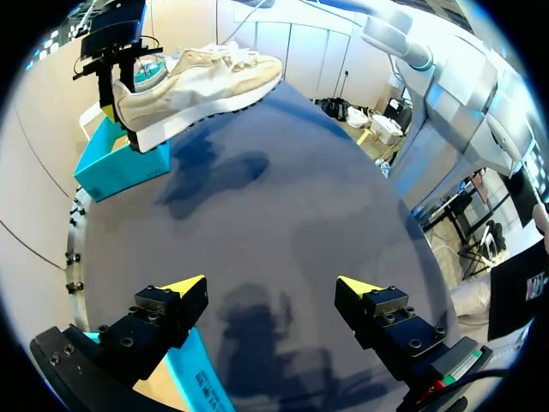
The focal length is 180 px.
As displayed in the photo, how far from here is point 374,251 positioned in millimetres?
377

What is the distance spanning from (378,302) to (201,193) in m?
0.434

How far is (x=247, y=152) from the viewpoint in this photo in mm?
515

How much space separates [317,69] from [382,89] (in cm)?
120.6

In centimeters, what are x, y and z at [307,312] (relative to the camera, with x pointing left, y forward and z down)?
(-6.6, 30.2, 19.5)

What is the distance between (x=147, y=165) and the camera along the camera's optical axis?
0.397m

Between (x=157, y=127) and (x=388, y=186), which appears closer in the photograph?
(x=157, y=127)

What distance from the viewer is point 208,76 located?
183 millimetres

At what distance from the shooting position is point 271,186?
0.452 metres

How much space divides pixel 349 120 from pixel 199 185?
2.332 m

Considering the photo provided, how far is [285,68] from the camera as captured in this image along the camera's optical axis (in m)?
1.722

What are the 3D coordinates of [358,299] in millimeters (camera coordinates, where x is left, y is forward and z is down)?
(-44, 76, 45)

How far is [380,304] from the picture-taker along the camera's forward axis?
6.1 cm

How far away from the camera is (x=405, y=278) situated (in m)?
0.341

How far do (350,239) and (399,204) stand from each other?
235 millimetres

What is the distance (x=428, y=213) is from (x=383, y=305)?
3.498ft

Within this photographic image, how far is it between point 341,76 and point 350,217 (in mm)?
2462

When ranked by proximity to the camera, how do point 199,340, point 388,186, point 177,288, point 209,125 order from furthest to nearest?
point 209,125, point 388,186, point 199,340, point 177,288

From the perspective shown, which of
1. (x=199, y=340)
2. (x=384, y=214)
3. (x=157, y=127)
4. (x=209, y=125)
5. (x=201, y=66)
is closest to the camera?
(x=201, y=66)

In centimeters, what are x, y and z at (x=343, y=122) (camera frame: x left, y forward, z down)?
(-97.0, 214.5, -120.5)

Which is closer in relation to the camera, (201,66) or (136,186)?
(201,66)

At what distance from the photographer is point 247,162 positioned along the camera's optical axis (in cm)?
49.1

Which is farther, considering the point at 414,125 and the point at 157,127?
the point at 414,125
